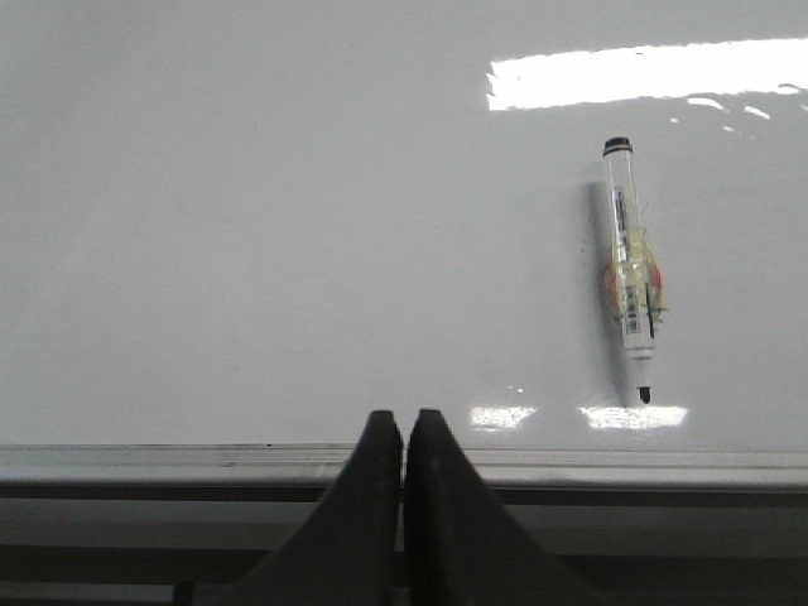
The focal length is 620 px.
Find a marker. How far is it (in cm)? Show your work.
Position in the image: (633, 274)
Edge pixels: (631, 144), (635, 387)
Apparent size = sqrt((635 - 631)**2 + (387 - 144)**2) = 243 px
Actual size ~ 12.7 cm
Distance = focal length * actual size / apparent size = 620 * 12.7 / 243 = 32.4 cm
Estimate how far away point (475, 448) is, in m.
0.318
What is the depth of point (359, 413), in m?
0.325
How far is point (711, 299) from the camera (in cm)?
33.4
